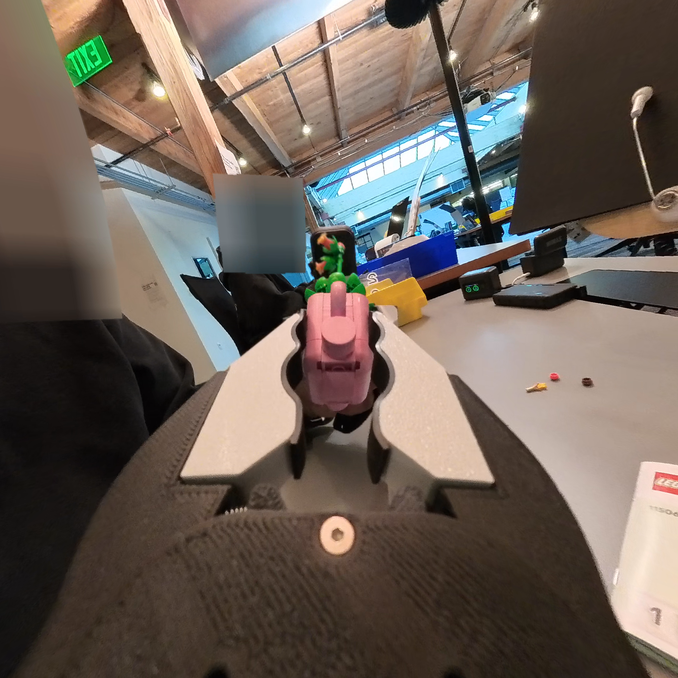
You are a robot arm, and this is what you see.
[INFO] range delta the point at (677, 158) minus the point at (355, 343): 4.9 cm.
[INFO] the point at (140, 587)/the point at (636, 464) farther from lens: The point at (636, 464).
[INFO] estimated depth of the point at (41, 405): 26.1 cm.
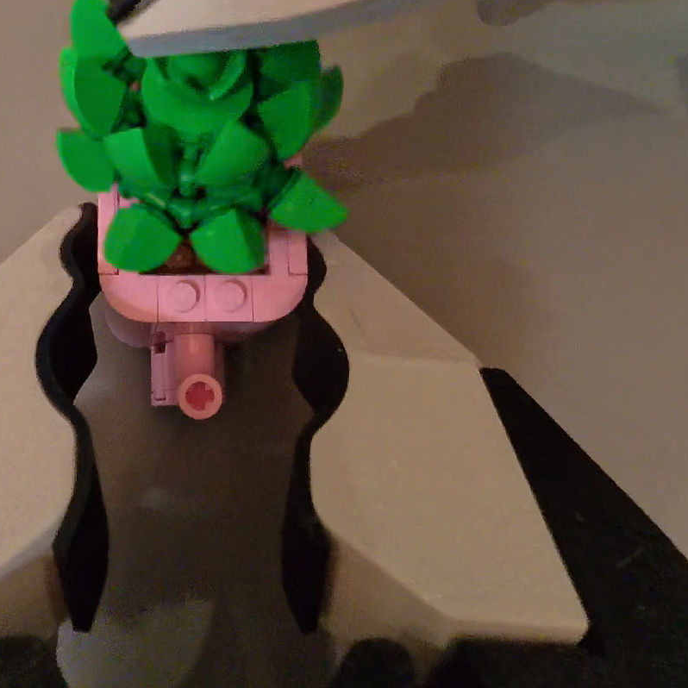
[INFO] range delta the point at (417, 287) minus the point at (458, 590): 10.9 cm.
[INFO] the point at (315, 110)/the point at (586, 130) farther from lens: The point at (586, 130).
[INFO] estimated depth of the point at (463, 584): 7.2 cm.
